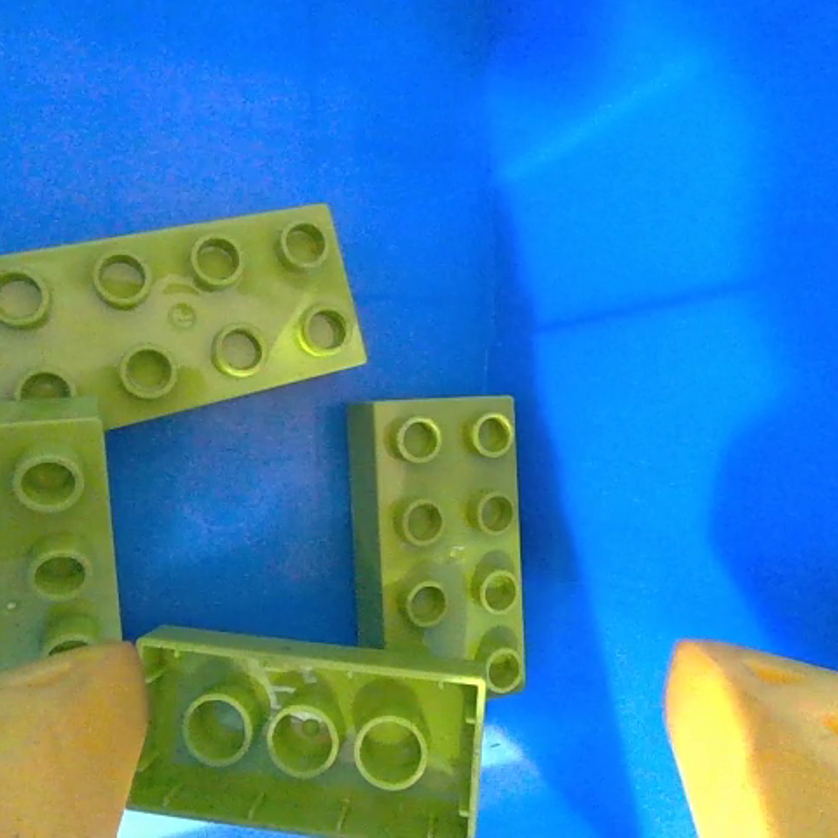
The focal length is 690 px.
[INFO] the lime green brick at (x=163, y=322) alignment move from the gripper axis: left 4cm, then up 4cm
